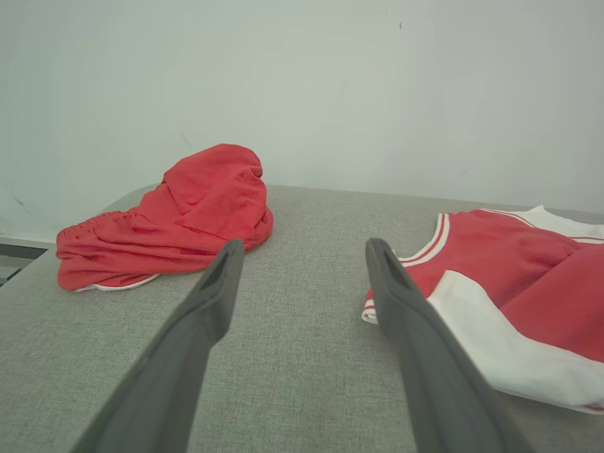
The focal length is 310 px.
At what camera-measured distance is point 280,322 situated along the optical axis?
0.24 m

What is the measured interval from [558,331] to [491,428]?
0.806ft

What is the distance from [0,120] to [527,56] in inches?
42.96

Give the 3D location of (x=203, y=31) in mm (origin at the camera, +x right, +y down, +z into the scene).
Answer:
(-179, -356, 562)

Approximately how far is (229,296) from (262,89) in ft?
1.92

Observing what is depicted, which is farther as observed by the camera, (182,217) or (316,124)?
(316,124)

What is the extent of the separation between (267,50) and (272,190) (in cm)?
28.5

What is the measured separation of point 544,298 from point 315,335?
0.646ft

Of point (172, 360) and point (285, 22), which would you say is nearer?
point (172, 360)

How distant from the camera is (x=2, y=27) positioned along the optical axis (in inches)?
22.91

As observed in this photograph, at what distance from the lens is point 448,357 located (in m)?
0.06

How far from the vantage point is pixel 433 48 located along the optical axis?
54.3 centimetres

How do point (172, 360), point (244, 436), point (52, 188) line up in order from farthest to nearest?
point (52, 188) → point (244, 436) → point (172, 360)

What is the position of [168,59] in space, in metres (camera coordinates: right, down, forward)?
(-0.254, -0.319, 0.587)

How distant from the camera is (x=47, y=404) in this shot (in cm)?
18.2

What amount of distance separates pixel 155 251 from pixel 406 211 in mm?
311

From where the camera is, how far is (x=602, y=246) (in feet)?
0.97

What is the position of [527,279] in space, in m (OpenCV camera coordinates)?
(0.212, 0.049, 0.279)

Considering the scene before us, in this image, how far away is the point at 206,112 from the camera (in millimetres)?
623

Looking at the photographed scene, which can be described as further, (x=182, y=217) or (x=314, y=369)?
(x=182, y=217)

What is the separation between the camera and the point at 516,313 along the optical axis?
24.0 centimetres

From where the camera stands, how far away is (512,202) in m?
0.65

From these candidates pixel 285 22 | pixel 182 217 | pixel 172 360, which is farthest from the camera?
pixel 285 22
